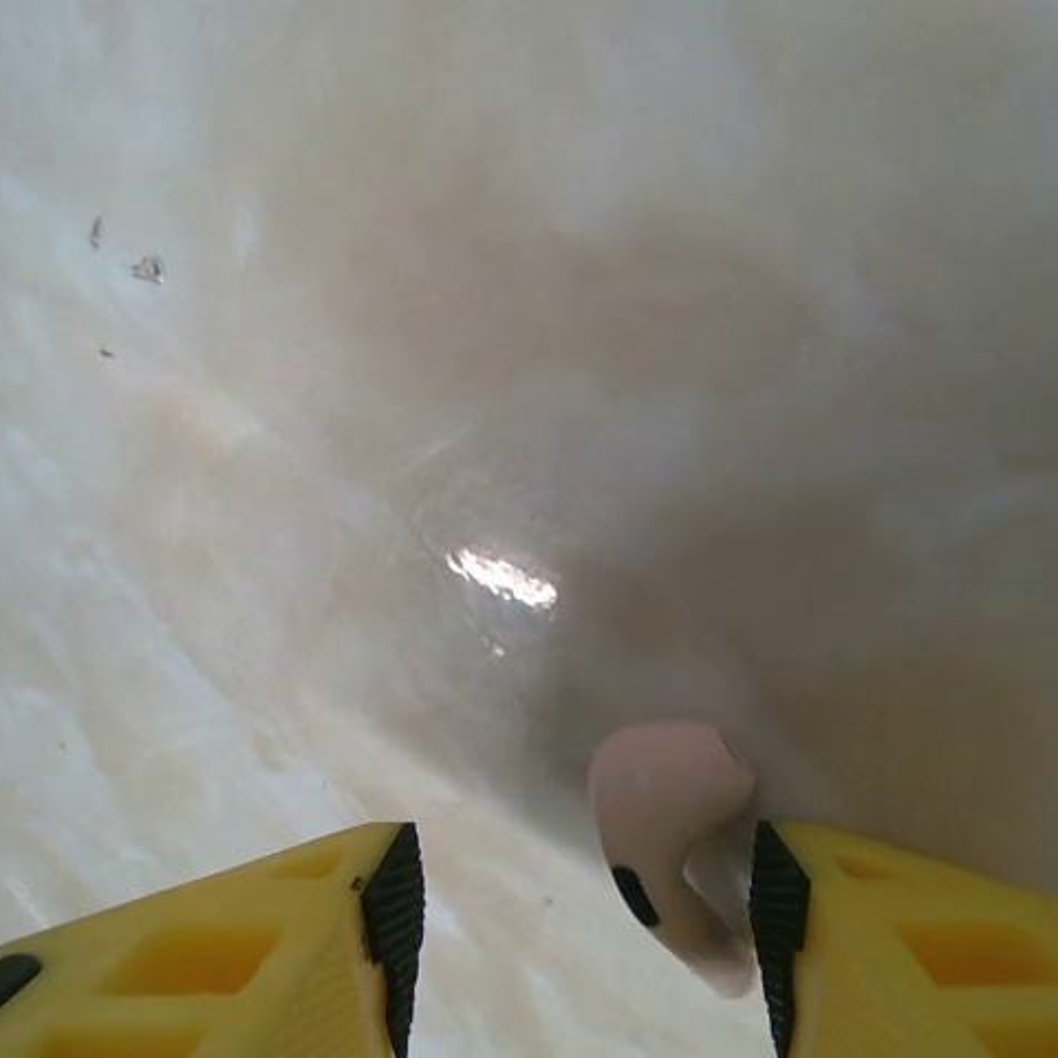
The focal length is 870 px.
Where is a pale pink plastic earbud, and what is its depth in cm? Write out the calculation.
Location: (668, 783)
Opposite edges: (670, 950), (672, 721)
Apparent span = √((672 - 670)² + (950 - 721)²) = 229 px
True span ≈ 2.5 cm
Distance = focal length × true span / apparent span = 870 × 2.5 / 229 = 9.5 cm
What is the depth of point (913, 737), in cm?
8.4
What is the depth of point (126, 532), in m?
0.121
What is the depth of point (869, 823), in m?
0.087
